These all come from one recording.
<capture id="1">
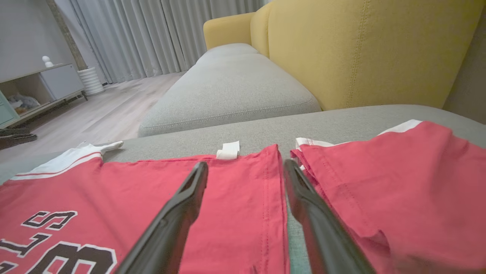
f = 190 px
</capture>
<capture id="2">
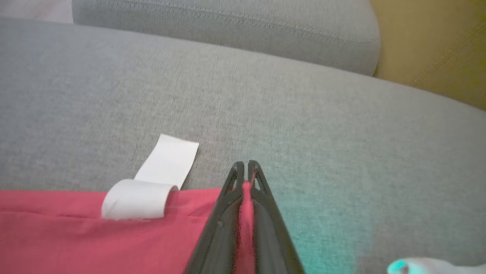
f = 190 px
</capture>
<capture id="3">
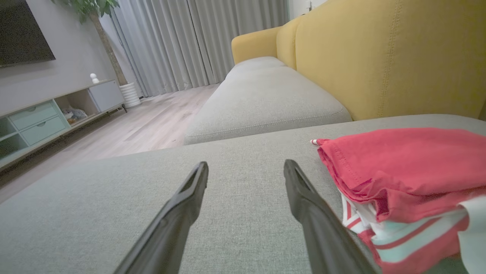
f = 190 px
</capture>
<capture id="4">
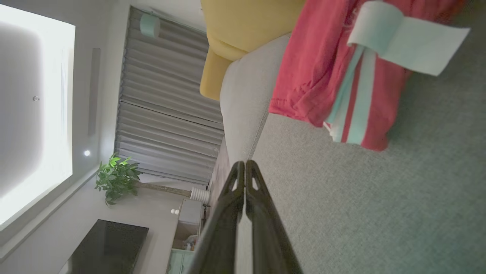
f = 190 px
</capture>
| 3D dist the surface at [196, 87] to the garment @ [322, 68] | 12.2 feet |
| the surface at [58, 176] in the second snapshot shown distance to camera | 0.3 feet |
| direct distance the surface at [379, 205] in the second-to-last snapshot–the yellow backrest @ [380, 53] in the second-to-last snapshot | 1.5 feet |
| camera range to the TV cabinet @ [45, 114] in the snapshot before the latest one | 5.5 feet |
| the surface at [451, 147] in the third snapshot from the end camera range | 0.5 feet |
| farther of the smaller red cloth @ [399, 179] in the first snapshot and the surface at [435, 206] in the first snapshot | the smaller red cloth @ [399, 179] in the first snapshot |
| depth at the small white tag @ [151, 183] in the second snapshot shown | 0.3 feet |
